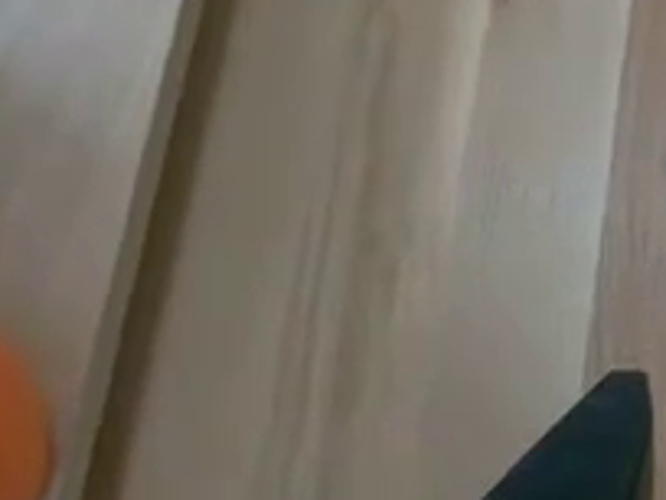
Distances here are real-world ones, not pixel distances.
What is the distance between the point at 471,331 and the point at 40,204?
0.380 ft

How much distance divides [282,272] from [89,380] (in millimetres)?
65

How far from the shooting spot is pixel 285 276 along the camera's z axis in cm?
32.1

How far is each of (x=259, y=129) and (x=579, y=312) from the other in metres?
0.113

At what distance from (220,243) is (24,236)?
0.056m

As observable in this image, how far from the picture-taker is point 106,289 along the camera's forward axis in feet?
0.933

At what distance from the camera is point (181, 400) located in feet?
1.046

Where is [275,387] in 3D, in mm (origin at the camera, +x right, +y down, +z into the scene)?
(-14, 39, 313)

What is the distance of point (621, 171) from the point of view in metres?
0.304

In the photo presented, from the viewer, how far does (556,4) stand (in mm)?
324

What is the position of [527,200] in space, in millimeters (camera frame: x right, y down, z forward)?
(57, -14, 309)

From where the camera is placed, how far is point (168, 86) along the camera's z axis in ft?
0.990

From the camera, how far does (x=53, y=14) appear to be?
1.021 feet

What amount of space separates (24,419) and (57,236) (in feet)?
0.170

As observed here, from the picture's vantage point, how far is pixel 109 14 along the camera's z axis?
1.008ft

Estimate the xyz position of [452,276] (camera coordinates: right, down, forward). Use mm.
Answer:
(35, 8, 309)

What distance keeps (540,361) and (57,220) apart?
130 mm

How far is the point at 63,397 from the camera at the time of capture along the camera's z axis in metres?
0.279
